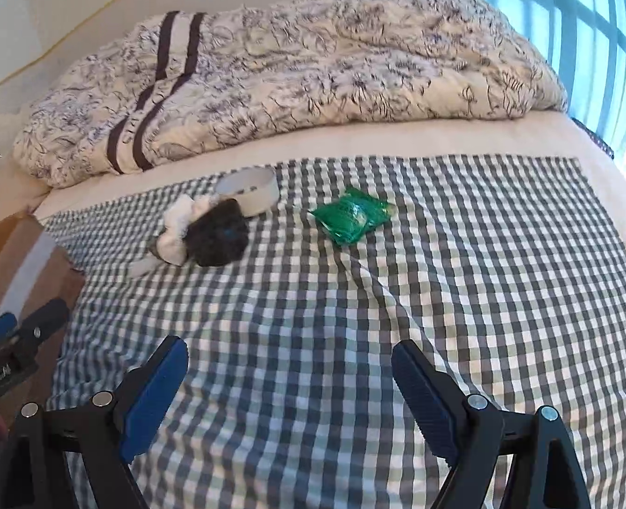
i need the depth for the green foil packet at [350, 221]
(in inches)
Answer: 11.1
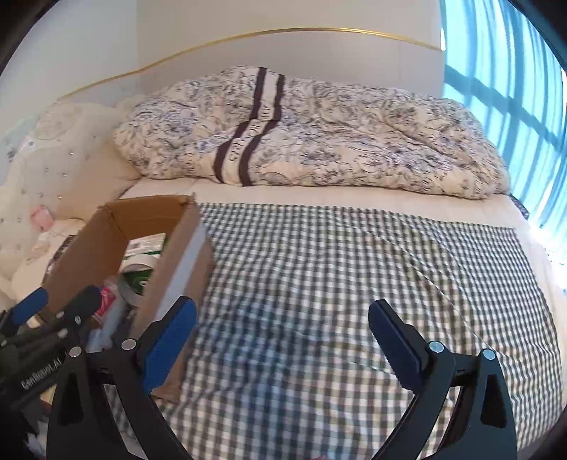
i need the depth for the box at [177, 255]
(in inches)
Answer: 9.9
